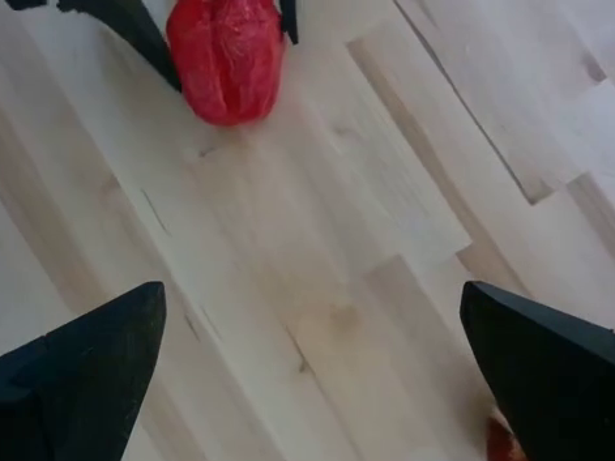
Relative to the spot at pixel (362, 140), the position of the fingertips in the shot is lower.
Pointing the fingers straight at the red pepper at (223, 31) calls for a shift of 0.043 metres to the left and 0.079 metres up.
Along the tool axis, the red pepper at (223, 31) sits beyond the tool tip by 0.157 metres.
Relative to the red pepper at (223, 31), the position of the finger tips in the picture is lower.
